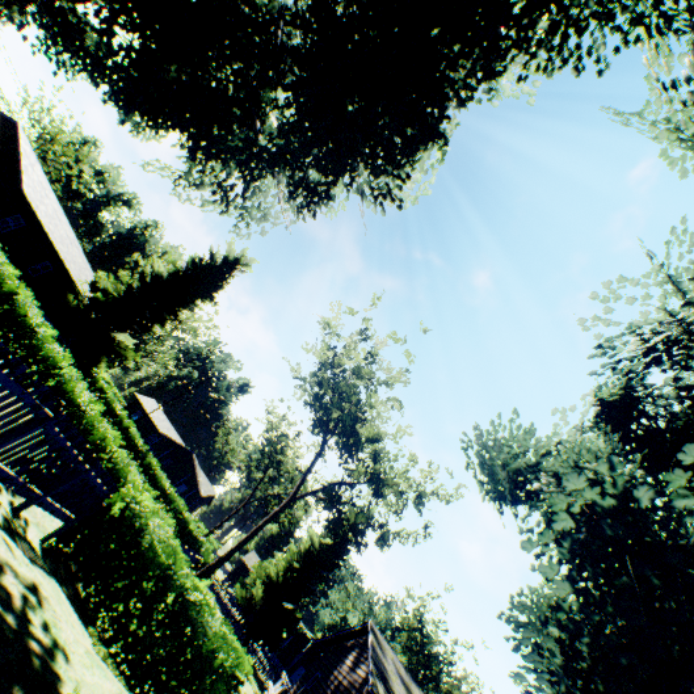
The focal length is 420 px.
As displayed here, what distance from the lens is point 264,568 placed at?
123ft

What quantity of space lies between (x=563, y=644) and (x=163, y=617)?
35.2 ft

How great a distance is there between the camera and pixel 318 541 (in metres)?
39.8

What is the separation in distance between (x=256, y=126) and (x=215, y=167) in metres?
4.67

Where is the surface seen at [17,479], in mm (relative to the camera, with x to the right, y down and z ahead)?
(-5162, 2064, 6388)

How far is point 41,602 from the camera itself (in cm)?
480

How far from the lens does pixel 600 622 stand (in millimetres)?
10718

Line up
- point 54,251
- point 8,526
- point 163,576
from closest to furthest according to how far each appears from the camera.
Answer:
1. point 8,526
2. point 163,576
3. point 54,251

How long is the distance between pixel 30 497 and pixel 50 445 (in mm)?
1719

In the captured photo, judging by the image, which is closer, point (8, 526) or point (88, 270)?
point (8, 526)

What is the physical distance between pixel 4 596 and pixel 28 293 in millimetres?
20518

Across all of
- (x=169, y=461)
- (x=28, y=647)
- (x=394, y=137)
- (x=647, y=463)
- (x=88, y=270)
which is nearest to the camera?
(x=28, y=647)

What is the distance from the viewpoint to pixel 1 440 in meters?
5.43

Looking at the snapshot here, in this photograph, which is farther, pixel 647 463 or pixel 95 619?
pixel 647 463

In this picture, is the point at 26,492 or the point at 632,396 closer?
the point at 26,492

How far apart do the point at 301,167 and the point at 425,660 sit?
6180cm

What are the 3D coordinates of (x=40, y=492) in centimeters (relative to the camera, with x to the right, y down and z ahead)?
(-541, 255, 719)

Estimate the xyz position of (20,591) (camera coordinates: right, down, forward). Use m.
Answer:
(-3.58, 2.66, 4.45)

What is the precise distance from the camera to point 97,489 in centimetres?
894

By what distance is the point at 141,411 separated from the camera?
233ft

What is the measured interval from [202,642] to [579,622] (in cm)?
936

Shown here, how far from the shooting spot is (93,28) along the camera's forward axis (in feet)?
50.2

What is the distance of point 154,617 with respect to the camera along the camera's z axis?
8632mm
